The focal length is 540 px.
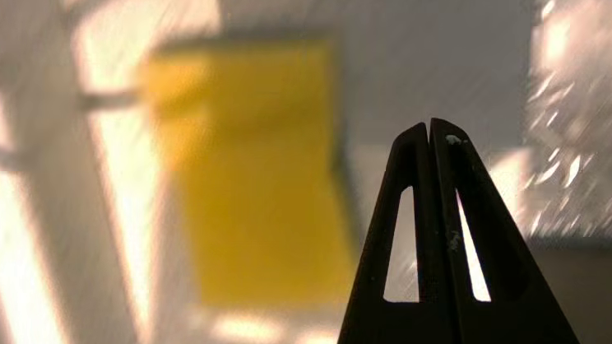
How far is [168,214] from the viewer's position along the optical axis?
0.200m

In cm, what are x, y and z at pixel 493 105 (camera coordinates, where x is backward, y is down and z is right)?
(-16.5, -2.1, 6.1)

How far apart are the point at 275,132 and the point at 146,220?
0.061 m

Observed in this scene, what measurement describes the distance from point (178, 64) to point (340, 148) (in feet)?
0.190

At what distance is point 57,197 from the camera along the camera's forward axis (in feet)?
0.602

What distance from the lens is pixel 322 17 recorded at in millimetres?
165

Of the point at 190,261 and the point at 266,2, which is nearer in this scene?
the point at 266,2

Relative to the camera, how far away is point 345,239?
0.608 feet

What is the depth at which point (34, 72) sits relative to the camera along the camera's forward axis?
0.173m

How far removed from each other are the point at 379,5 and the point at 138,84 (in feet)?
0.270

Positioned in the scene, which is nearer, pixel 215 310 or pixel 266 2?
pixel 266 2

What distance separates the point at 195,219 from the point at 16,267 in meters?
0.054

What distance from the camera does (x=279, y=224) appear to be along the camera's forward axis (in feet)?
0.621

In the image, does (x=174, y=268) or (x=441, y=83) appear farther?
(x=174, y=268)

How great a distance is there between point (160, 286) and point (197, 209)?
0.132 ft

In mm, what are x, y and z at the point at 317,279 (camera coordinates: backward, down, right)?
(-193, 38, 5)

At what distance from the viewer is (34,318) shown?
0.183 m

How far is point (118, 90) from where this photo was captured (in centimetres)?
18.5

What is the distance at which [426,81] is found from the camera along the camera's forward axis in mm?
166

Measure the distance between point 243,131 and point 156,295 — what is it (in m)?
0.079

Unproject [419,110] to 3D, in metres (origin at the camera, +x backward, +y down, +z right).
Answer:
(-0.170, -0.020, 0.037)
